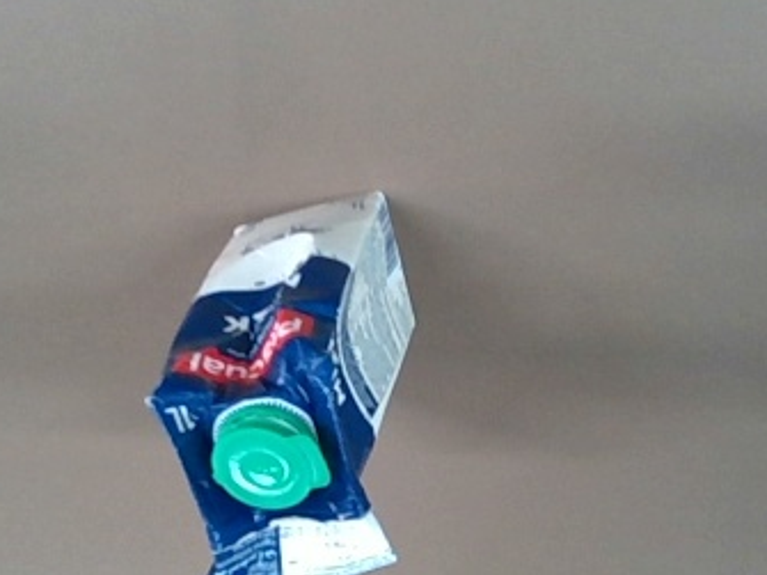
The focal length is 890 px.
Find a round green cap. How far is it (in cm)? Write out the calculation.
Location: (269, 463)
Opposite edges: (246, 400), (283, 506)
Apparent size = √((283 − 246)² + (506 − 400)²) = 112 px
True size ≈ 3.4 cm
Distance = focal length × true size / apparent size = 890 × 3.4 / 112 = 27.0 cm
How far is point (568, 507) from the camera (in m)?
0.476
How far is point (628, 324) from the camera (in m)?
0.429
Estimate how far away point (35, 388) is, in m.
0.485
